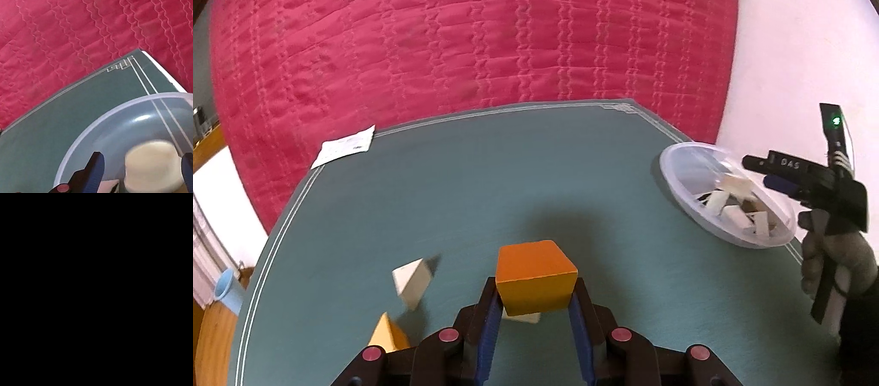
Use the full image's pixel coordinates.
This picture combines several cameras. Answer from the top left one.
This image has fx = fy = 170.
In terms of distance to the camera, which is greater: pixel (161, 19) or pixel (84, 136)?
Answer:
Pixel (161, 19)
Who's closer to the camera, pixel (170, 136) or pixel (169, 50)?
Answer:
Pixel (170, 136)
Next, the distance between pixel (170, 136) and pixel (84, 136). Give it in centimetres.
Answer:
12 cm
Please give distance of pixel (161, 19) from pixel (0, 117). Give it in centimetres.
Answer:
74 cm
Could you work out the distance between pixel (122, 144) and pixel (169, 50) (centimetres)?
Answer:
44 cm
From the viewpoint of this shot, is pixel (122, 144) under 50 cm away? Reply YES or NO.
Answer:
YES
